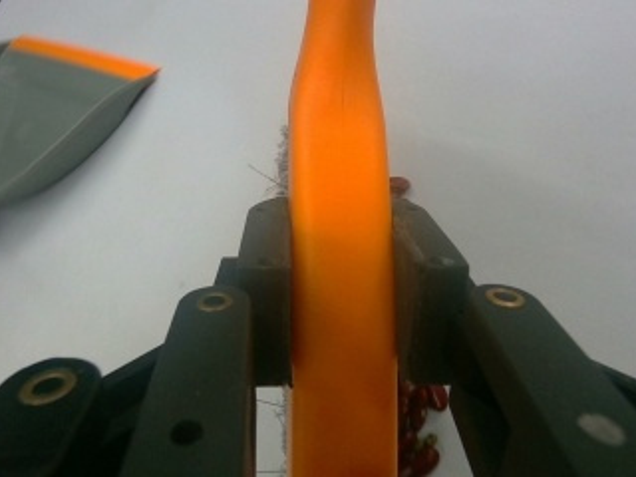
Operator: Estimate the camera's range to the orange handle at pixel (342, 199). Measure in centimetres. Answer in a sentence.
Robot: The distance from the camera to the orange handle at pixel (342, 199) is 7.9 centimetres.
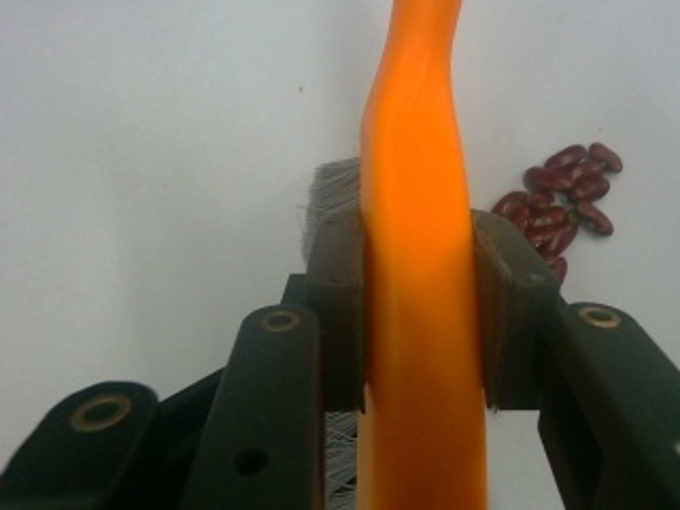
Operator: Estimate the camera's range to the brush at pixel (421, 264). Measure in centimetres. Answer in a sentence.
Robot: The distance from the camera to the brush at pixel (421, 264) is 8.5 centimetres.
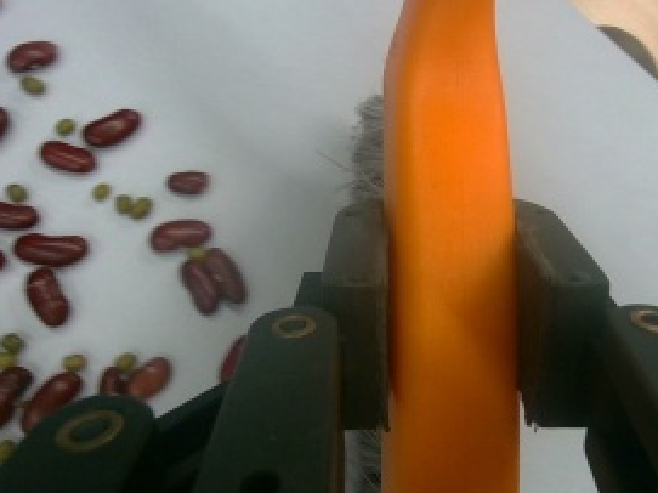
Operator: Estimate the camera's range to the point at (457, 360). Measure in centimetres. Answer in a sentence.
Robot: The distance from the camera to the point at (457, 360) is 7.8 centimetres.
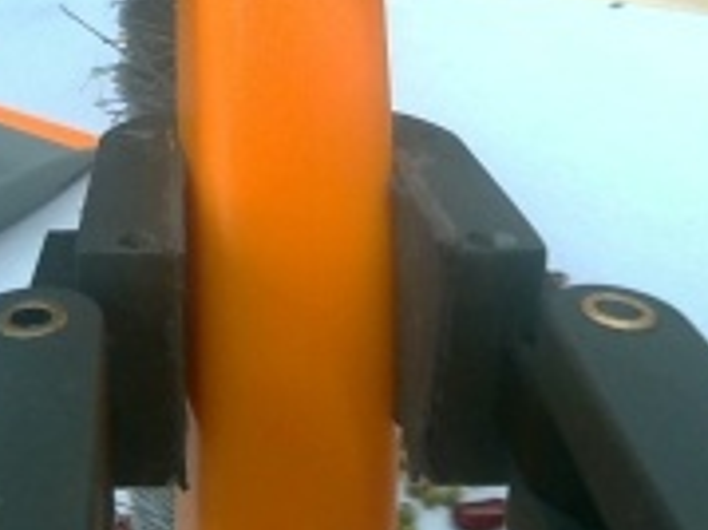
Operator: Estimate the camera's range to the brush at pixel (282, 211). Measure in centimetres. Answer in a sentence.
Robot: The distance from the camera to the brush at pixel (282, 211) is 7.8 centimetres.
